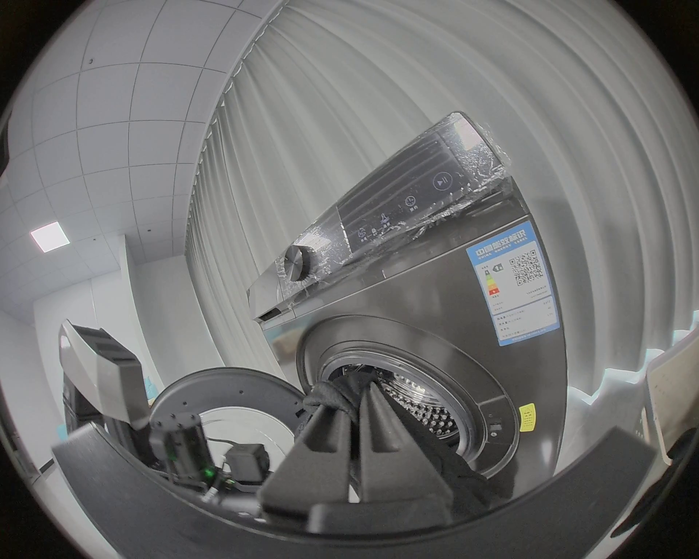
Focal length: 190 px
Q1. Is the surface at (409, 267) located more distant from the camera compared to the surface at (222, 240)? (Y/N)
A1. N

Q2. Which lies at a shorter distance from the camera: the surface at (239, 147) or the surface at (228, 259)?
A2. The surface at (239, 147), it seems.

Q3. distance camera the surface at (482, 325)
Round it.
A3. Approximately 17 cm.

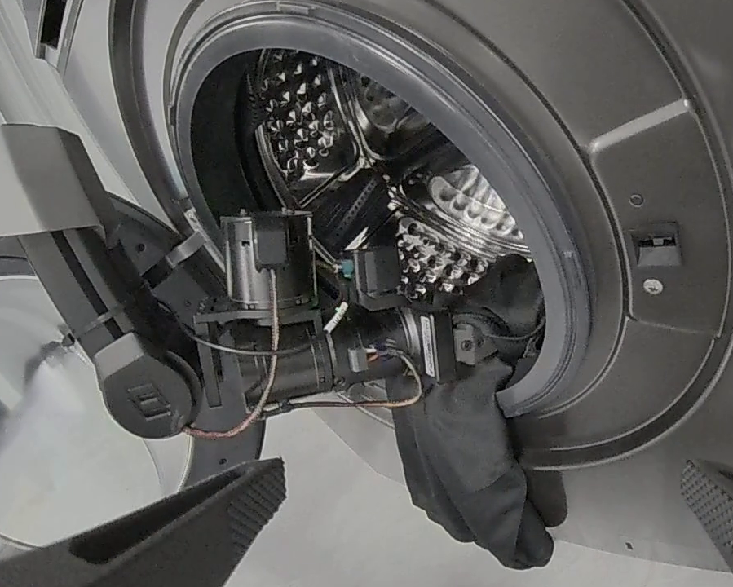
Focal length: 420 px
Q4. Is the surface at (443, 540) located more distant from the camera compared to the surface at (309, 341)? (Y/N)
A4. Y

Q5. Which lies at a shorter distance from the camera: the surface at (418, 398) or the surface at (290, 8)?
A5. The surface at (290, 8), it seems.

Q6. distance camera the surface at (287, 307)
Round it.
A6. Approximately 25 cm.

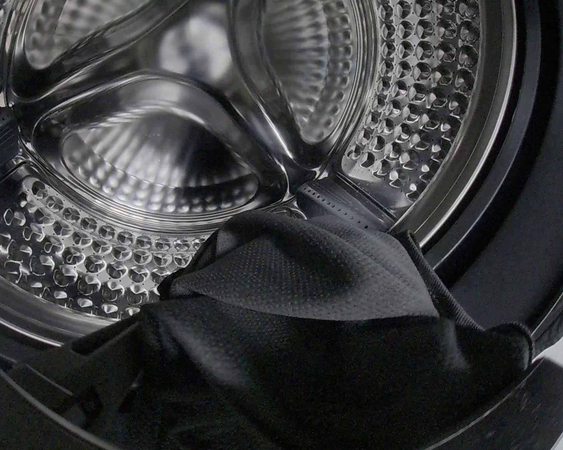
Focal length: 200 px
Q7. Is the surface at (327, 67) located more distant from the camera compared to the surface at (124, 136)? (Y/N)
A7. Y

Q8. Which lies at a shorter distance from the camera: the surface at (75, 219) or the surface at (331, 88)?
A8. The surface at (75, 219), it seems.

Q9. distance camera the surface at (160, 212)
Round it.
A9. Approximately 26 cm.

